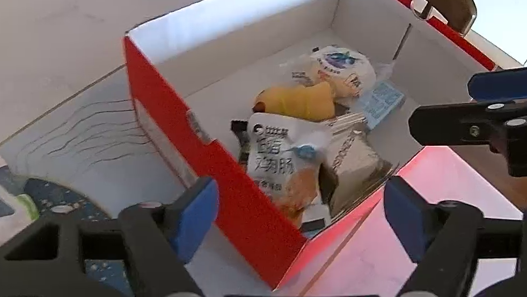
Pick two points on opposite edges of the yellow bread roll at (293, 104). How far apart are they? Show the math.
Actual span ≈ 8.1 cm
Opposite edges: (253, 110), (337, 98)
Span in pixels = √((337 - 253)² + (110 - 98)²) = 85 px
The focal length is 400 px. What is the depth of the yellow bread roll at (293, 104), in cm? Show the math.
Distance = focal length · actual span / span in pixels = 400 · 8.1 / 85 = 38.1 cm
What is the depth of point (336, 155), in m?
0.33
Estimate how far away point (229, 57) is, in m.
0.41
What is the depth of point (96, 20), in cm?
45.1
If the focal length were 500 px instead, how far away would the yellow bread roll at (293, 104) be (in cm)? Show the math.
Distance = focal length · actual span / span in pixels = 500 · 8.1 / 85 = 47.6 cm
